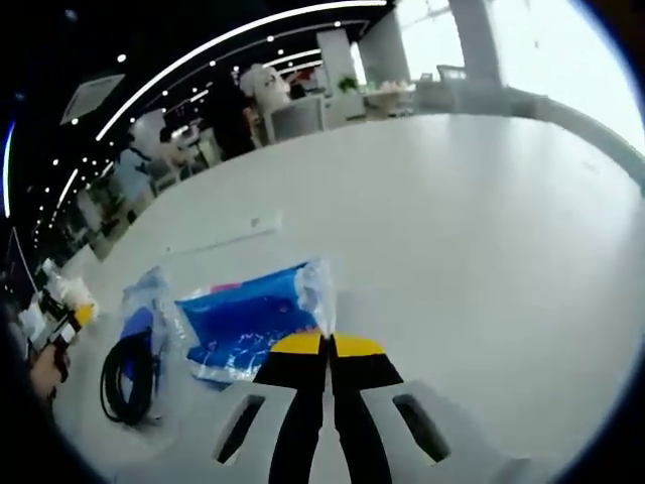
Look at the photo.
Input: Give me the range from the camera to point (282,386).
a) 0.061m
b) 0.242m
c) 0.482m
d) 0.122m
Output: a) 0.061m
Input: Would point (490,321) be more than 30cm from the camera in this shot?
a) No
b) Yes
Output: a) No
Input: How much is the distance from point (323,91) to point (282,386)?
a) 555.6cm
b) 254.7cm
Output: a) 555.6cm
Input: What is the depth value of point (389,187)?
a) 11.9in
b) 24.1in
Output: a) 11.9in
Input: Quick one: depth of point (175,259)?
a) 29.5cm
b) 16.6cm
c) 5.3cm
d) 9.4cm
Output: a) 29.5cm
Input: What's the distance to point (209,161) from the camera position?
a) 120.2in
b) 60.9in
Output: a) 120.2in
